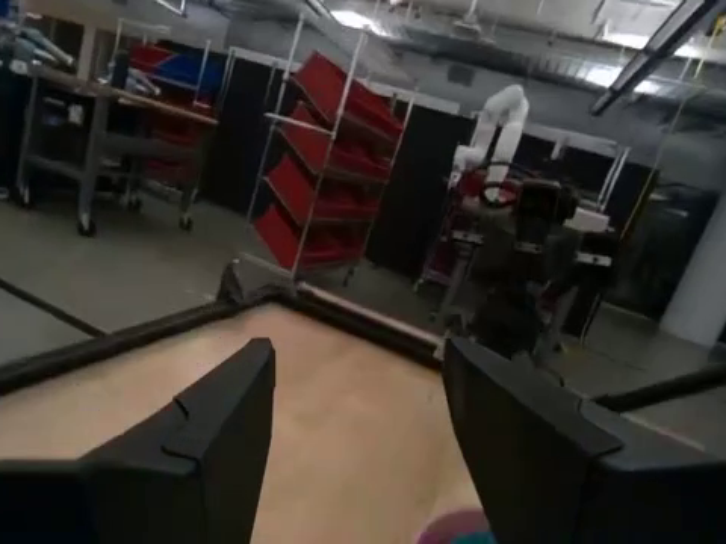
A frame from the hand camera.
If you measured from the camera, would pixel x=52, y=191 or pixel x=395, y=407 be closer? Reply in plain English. Answer: It's pixel x=395, y=407.
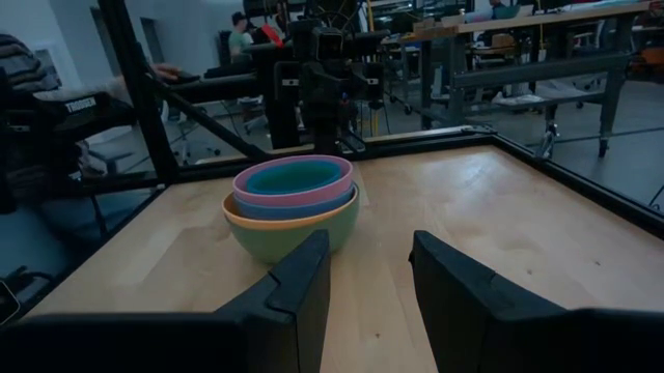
If you measured from the camera, would pixel x=273, y=166 or pixel x=433, y=324 be closer? Reply in plain English. Answer: It's pixel x=433, y=324.
